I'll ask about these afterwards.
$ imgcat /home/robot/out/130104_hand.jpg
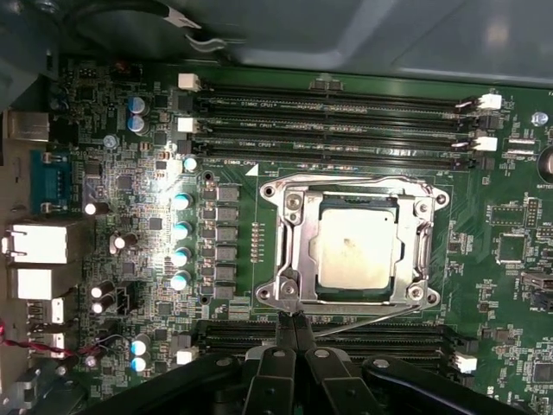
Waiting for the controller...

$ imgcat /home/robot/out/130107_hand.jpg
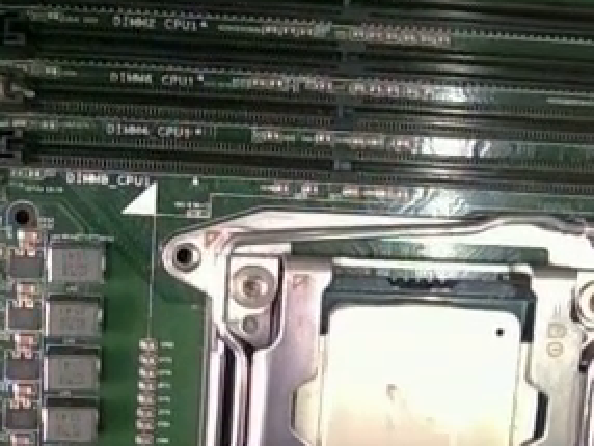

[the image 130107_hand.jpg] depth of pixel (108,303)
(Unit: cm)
The estimated depth of pixel (108,303) from the camera is 16.0 centimetres.
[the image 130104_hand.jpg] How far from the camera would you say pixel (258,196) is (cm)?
In camera coordinates, pixel (258,196) has a depth of 18.4 centimetres.
